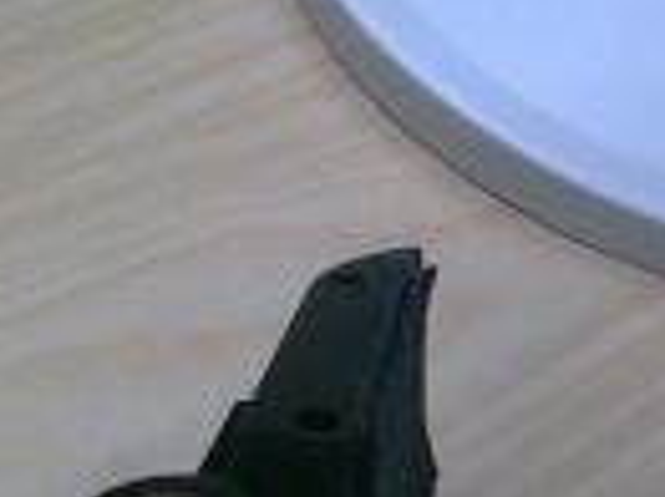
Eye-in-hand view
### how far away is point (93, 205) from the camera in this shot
18.4 cm

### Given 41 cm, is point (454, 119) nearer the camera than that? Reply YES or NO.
YES

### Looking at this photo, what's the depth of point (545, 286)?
17.7 cm

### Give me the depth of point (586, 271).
17.9 cm

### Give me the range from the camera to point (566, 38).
19.6 cm

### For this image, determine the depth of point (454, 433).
16.1 cm

